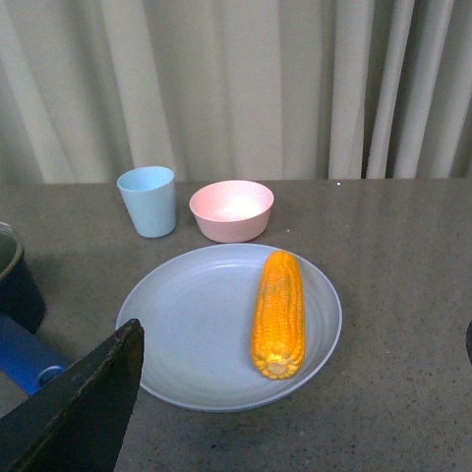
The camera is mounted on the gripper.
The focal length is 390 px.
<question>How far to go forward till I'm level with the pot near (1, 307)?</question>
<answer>20.5 centimeters</answer>
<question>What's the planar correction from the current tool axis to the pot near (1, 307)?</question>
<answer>left: 26.1 centimeters; down: 16.5 centimeters</answer>
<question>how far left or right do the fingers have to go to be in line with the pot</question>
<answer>left: 26.1 centimeters</answer>
